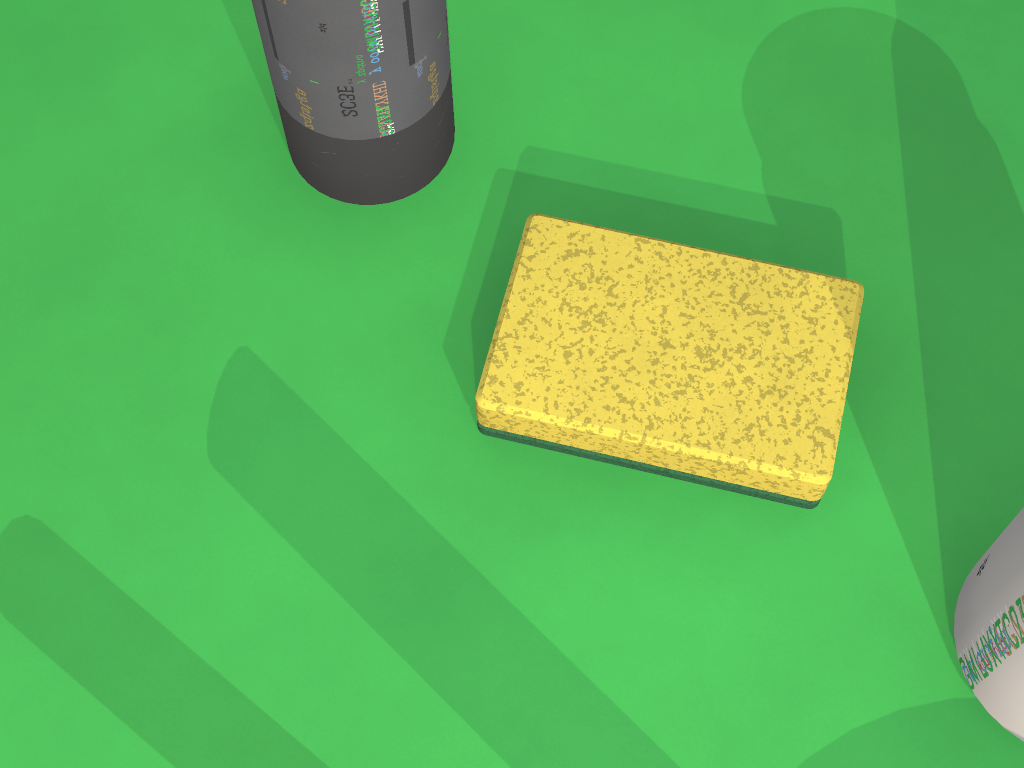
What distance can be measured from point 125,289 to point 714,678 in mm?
236

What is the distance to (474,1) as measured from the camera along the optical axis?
1.877ft

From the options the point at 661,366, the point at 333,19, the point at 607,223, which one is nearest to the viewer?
the point at 333,19

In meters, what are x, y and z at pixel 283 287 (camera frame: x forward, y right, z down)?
(0.521, -0.078, -0.033)

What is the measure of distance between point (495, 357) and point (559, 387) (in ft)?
0.074

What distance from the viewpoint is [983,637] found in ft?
1.423

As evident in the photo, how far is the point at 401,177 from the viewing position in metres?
0.523

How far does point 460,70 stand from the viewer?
559 mm

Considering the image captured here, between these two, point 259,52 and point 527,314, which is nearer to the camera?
point 527,314

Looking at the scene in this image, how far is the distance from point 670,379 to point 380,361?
0.098m

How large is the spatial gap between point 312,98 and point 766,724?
0.238m

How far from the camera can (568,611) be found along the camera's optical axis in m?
0.471

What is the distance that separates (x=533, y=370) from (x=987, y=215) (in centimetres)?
17.5

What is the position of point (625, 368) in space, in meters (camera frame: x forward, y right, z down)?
(0.480, 0.036, -0.005)

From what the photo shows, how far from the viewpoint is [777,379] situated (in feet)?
1.567

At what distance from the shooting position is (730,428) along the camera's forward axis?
471 mm

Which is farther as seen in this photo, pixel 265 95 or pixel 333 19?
pixel 265 95

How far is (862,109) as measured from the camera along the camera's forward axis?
550mm

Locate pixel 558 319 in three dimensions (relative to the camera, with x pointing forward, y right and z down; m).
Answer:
(0.487, 0.015, -0.021)

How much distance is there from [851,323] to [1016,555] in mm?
107

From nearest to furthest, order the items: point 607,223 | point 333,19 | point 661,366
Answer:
point 333,19 < point 661,366 < point 607,223

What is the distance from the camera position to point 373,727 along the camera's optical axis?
0.456 metres
